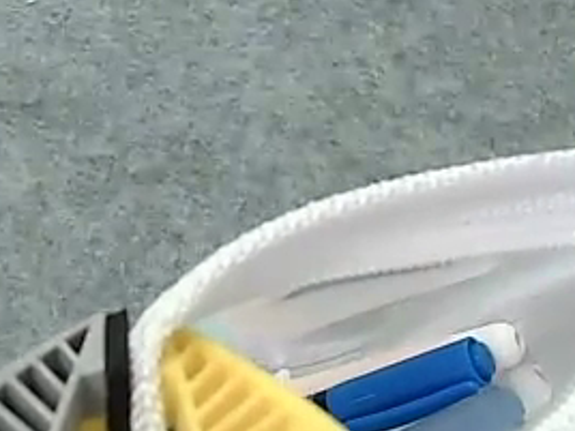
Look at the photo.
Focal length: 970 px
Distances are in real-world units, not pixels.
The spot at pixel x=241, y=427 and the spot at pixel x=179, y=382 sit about 0.015 m from each other.
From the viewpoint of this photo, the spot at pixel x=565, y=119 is 0.407 m away.
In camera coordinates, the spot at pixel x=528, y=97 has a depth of 0.408 m.
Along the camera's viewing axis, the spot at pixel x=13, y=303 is 0.322 m out.
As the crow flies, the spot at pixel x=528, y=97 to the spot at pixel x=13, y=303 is 0.222 m.
